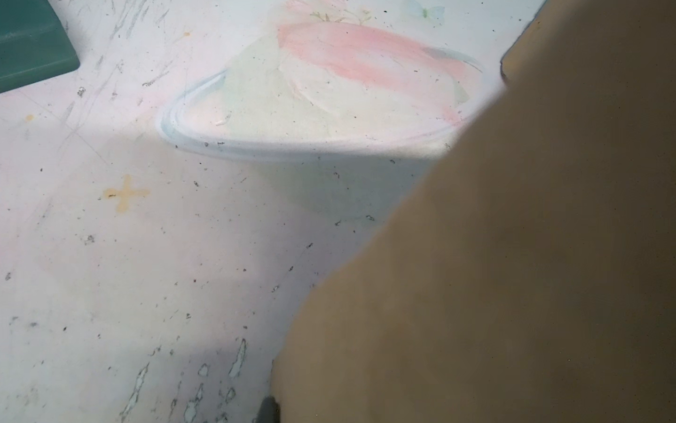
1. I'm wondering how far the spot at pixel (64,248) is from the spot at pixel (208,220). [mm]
73 mm
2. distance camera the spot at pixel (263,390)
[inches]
Looks like 5.3 in.
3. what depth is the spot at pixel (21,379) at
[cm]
The depth is 10.9 cm.
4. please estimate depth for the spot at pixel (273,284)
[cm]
It's roughly 16.1 cm from the lens.
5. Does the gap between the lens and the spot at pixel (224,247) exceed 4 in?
Yes.
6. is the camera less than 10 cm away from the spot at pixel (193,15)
No.
